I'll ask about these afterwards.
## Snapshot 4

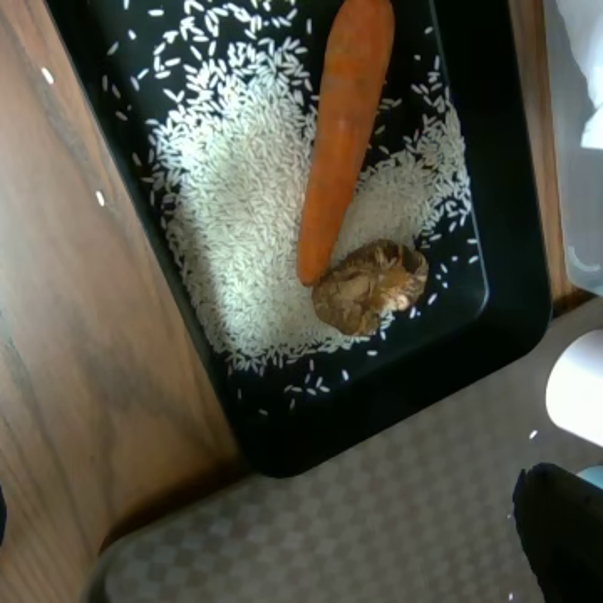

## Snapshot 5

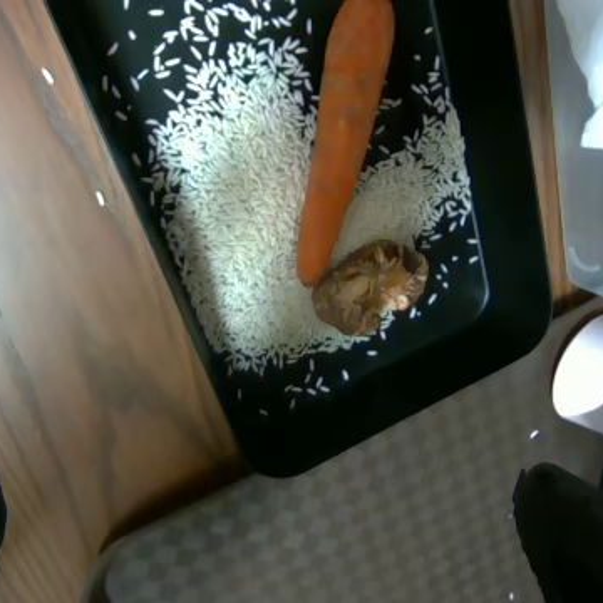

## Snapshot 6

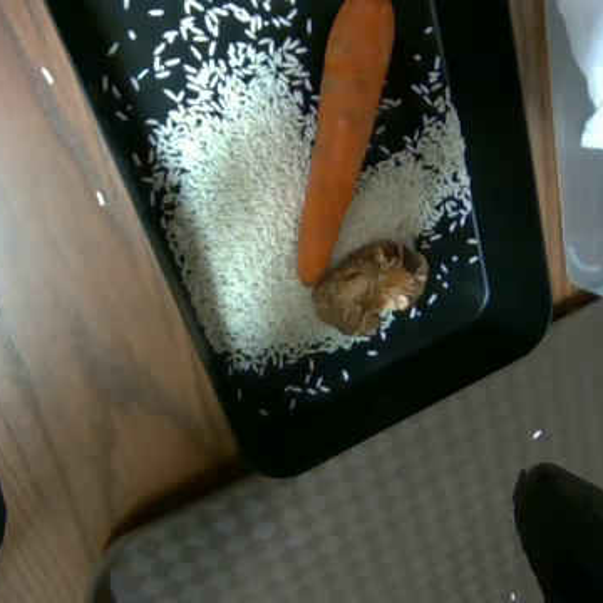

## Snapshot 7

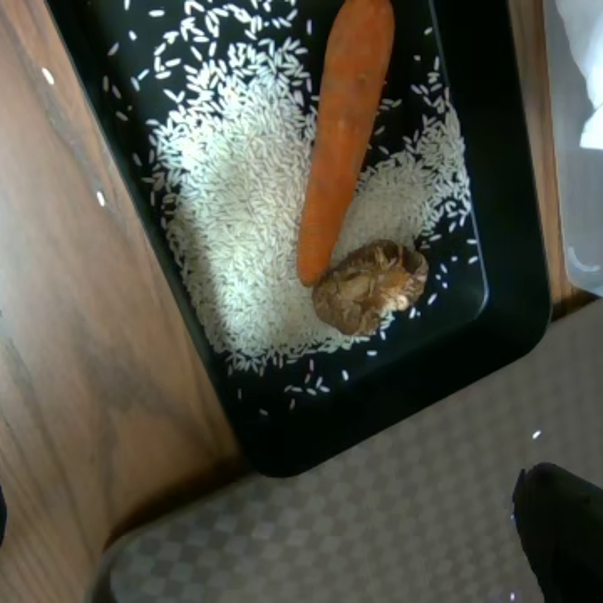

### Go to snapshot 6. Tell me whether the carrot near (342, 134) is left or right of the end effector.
Right for the carrot near (342, 134).

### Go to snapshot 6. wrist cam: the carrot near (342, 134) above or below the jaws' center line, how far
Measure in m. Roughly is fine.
Shift 0.03 meters up to line up.

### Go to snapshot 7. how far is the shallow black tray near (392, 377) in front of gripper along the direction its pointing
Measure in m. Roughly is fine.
Something like 0.20 meters.

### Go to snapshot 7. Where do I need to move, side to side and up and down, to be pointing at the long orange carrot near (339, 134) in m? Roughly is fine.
0.04 meters right and 0.03 meters up.

